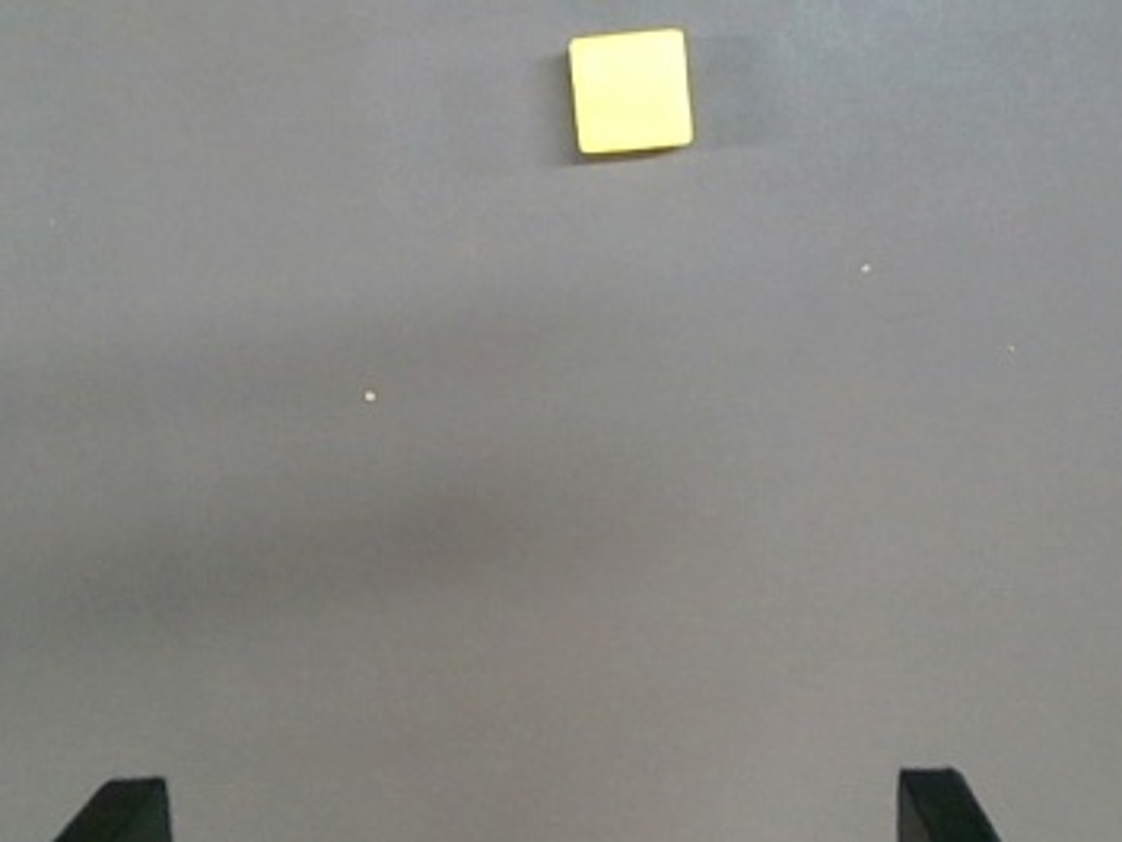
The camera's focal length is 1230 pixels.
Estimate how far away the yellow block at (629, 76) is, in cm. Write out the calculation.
Physical span ≈ 4.9 cm
Edge pixels: (626, 32), (636, 149)
Apparent span = sqrt((636 - 626)^2 + (149 - 32)^2) = 117 px
Depth = focal length * physical span / apparent span = 1230 * 4.9 / 117 = 51.5 cm
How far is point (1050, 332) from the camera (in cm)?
58.8
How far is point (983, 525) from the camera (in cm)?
60.4
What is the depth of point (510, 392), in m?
0.59
